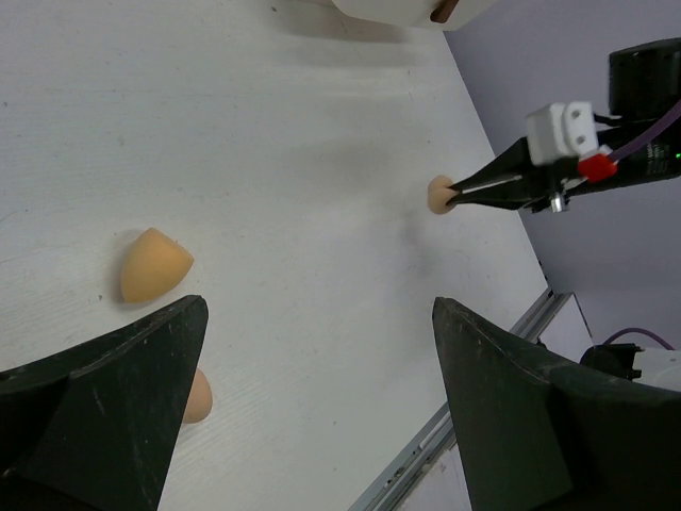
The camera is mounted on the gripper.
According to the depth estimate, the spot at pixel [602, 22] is six hundred thirty-one millimetres from the camera.
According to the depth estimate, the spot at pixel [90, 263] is two hundred seventy-eight millimetres from the camera.
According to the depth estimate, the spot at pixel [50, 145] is two hundred seventy-nine millimetres from the camera.
